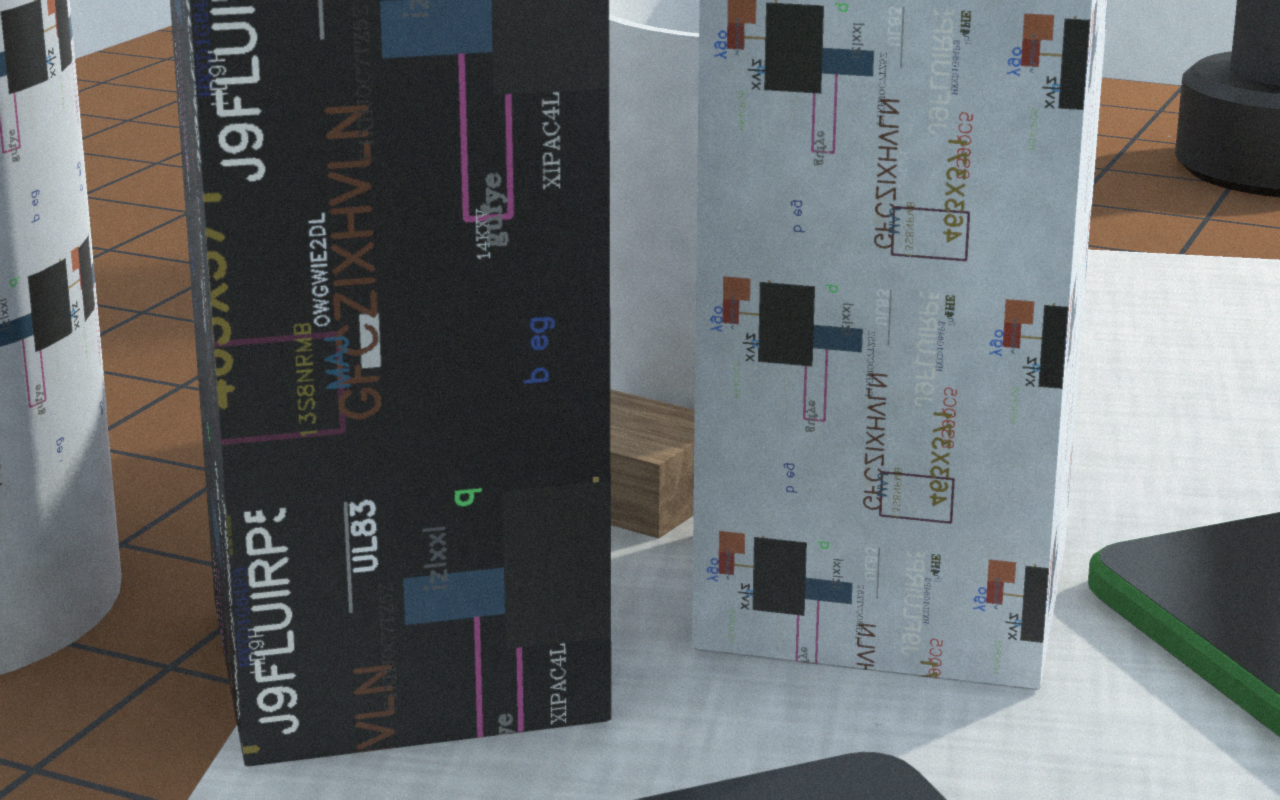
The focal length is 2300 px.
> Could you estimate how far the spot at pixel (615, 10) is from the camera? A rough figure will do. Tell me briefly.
57 centimetres, roughly.
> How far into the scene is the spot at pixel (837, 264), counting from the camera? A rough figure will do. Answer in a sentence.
The spot at pixel (837, 264) sits about 43 centimetres away.
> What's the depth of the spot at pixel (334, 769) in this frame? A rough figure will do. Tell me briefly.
About 43 centimetres.
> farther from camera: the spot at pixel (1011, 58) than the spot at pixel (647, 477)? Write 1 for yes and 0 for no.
0
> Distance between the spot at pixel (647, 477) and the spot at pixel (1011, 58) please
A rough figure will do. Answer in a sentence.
It's about 15 centimetres.
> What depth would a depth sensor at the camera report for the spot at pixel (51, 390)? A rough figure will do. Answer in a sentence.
I'd estimate 45 centimetres.
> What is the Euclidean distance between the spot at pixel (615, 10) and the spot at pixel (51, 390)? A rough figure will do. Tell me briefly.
About 19 centimetres.
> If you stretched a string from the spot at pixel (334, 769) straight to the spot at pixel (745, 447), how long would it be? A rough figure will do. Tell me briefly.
Approximately 10 centimetres.
